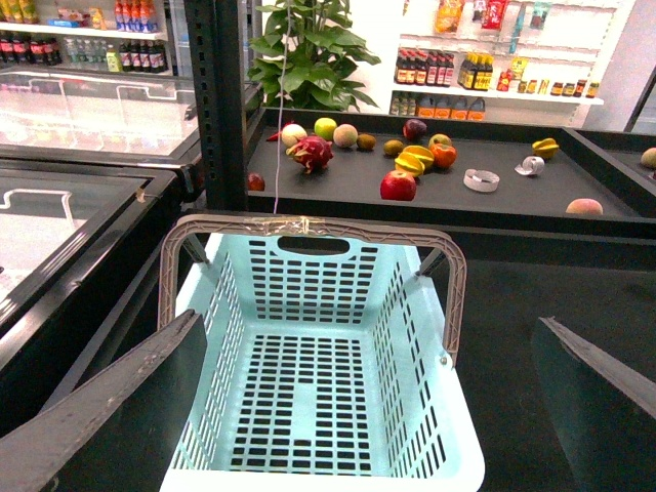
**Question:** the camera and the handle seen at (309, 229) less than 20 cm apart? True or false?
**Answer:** False

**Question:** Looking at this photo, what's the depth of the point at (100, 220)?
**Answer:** Roughly 66.4 cm

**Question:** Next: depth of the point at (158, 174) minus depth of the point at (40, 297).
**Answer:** Roughly 30.7 cm

